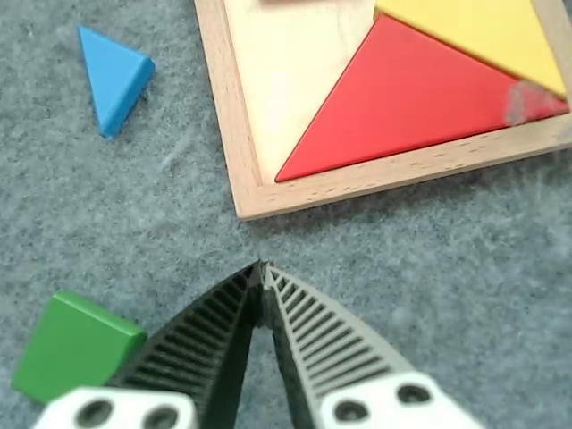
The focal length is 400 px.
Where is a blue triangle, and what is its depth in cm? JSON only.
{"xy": [114, 75], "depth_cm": 15.0}
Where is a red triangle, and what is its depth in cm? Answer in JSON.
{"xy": [411, 99], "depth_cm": 13.1}
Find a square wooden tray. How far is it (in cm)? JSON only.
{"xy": [234, 134], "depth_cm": 14.0}
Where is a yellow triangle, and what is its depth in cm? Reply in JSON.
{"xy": [474, 30], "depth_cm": 13.1}
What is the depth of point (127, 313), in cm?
14.4
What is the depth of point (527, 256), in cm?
12.7
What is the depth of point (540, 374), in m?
0.121
